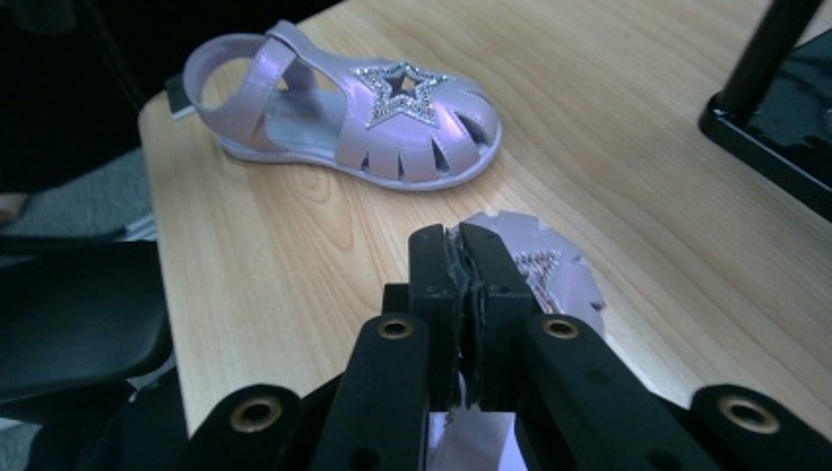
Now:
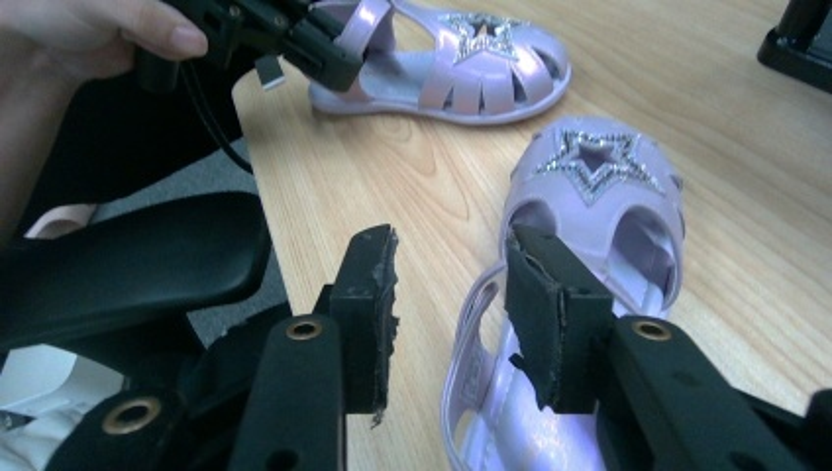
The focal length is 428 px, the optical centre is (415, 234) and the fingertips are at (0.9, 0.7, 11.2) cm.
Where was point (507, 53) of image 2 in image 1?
[426, 119]
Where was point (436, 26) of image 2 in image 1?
[347, 81]
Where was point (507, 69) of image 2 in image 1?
[427, 136]
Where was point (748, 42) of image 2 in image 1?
[690, 103]
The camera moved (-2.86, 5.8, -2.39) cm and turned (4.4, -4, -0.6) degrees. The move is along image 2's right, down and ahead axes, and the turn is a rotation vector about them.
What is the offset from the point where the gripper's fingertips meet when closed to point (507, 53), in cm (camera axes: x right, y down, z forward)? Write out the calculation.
Match in image 1: (426, 119)
Lens distortion: small
Without the rotation = (426, 119) rotated by (-4.4, 4, 0.6) degrees = (457, 153)
Disparity in y = 153 - 53 = 100 px
Pixels from centre = 153 - 234 = -81 px
Depth = (focal length * move down - pixels from centre * move ahead) / disparity = (428 * 5.8 - (-81) * (-2.39)) / 100 = (2482.4 - 193.59) / 100 = 2288.81 / 100 = 22.9 cm
Right of the camera = (x - centre x) * depth / focal length = (507 - 415) * 22.9 / 428 = 4.9 cm
Down from the camera = (y - centre y) * depth / focal length = (53 - 234) * 22.9 / 428 = -9.7 cm
Offset = (right, down, depth) - fingertips = (4.9, -9.7, 22.9) - (0.9, 0.7, 11.2) = (4.0, -10.4, 11.7) cm
Between the fingers? no
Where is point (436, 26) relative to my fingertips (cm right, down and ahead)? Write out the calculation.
Match in image 1: (347, 81)
Lens distortion: small
Without the rotation = (347, 81) rotated by (-4.4, 4, 0.6) degrees = (380, 118)
Disparity in y = 118 - 26 = 92 px
Pixels from centre = 118 - 234 = -116 px
Depth = (focal length * move down - pixels from centre * move ahead) / disparity = (428 * 5.8 - (-116) * (-2.39)) / 92 = (2482.4 - 277.24) / 92 = 2205.16 / 92 = 24.0 cm
Right of the camera = (x - centre x) * depth / focal length = (436 - 415) * 24.0 / 428 = 1.2 cm
Down from the camera = (y - centre y) * depth / focal length = (26 - 234) * 24.0 / 428 = -11.7 cm
Offset = (right, down, depth) - fingertips = (1.2, -11.7, 24.0) - (0.9, 0.7, 11.2) = (0.3, -12.4, 12.8) cm
Between the fingers? no
